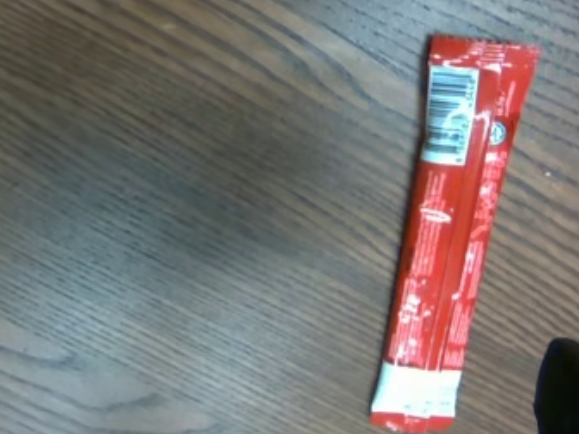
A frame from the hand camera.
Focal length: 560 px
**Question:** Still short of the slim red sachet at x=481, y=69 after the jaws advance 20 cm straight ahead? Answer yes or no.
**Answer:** no

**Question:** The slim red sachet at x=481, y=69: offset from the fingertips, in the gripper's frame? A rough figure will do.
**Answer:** right by 8 cm, up by 2 cm, forward by 11 cm

